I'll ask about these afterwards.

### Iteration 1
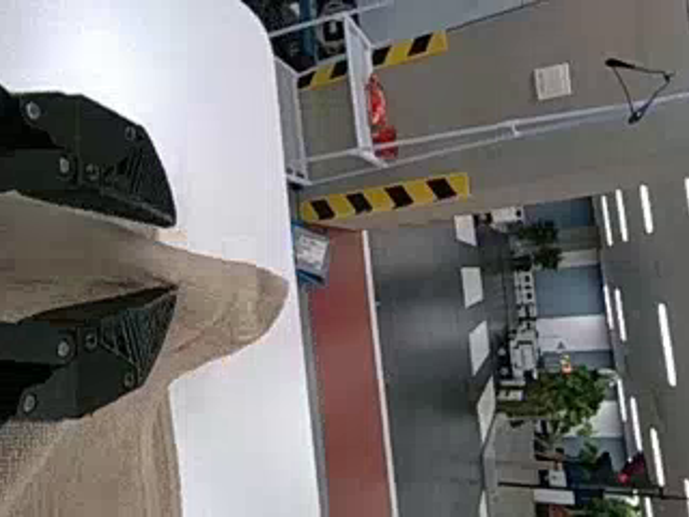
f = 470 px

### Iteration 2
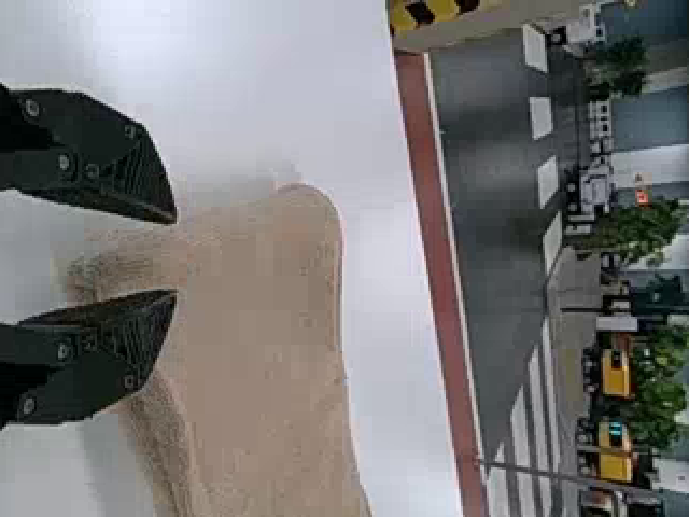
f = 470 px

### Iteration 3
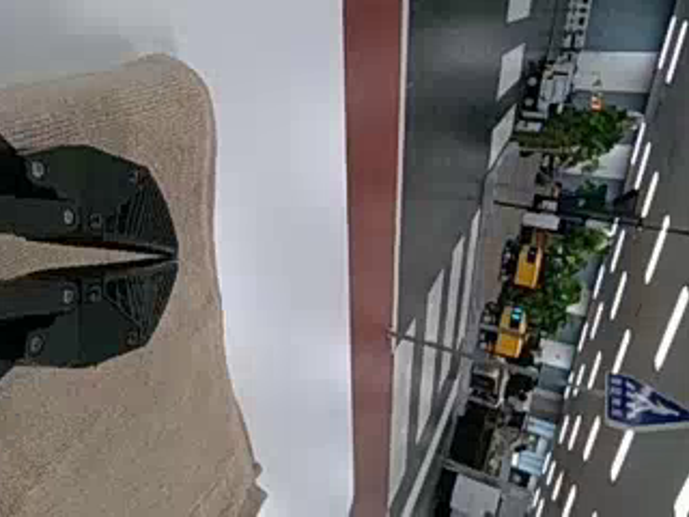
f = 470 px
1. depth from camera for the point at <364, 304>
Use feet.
around 10.5 feet
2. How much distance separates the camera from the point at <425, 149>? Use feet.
around 12.2 feet
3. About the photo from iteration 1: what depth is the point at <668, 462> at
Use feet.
around 27.4 feet
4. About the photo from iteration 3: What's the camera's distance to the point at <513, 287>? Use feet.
around 34.0 feet
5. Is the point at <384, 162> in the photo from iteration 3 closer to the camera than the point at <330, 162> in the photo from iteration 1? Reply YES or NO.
NO
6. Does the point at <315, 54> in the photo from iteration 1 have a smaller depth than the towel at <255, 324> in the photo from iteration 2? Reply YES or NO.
NO
